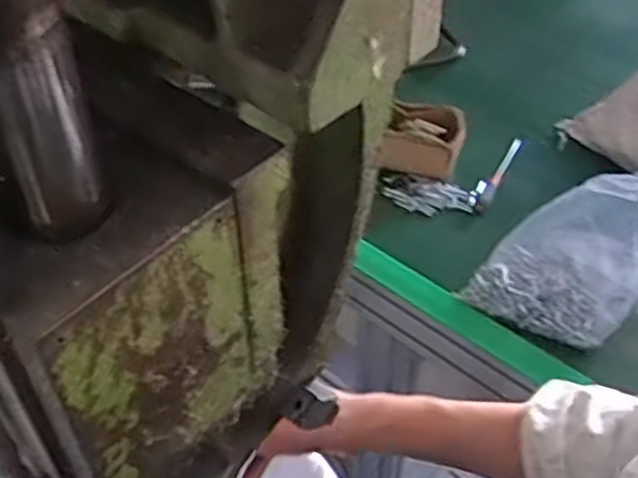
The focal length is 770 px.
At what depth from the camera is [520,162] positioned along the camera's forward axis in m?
1.093

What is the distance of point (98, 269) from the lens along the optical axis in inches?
9.31

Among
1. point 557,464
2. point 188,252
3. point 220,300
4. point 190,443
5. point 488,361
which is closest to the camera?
point 188,252

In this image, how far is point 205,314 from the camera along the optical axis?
0.282 m

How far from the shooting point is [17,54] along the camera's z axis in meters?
0.203

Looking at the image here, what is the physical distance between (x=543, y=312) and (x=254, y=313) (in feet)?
2.034

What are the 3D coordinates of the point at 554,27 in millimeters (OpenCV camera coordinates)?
(484, -435, 1565)

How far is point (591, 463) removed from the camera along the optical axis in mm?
480

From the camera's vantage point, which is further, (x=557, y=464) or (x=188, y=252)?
(x=557, y=464)

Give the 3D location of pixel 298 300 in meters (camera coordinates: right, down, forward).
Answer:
(-0.010, 0.029, 0.367)

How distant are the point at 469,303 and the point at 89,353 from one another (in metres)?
0.693

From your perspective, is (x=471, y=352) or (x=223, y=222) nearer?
(x=223, y=222)

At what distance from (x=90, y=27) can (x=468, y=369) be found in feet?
2.215

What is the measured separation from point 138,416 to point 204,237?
0.236ft

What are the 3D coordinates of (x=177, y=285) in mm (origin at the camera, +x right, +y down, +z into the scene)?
(-47, 16, 260)

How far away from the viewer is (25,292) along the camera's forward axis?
0.229m

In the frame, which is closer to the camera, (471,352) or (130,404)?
(130,404)

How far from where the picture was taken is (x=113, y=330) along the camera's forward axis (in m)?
0.244

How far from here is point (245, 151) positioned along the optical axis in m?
0.265

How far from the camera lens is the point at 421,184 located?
1.034m

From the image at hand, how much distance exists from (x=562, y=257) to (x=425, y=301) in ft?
0.567

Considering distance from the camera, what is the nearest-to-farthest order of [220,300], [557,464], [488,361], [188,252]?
1. [188,252]
2. [220,300]
3. [557,464]
4. [488,361]

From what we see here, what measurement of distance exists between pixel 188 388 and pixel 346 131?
0.399 feet
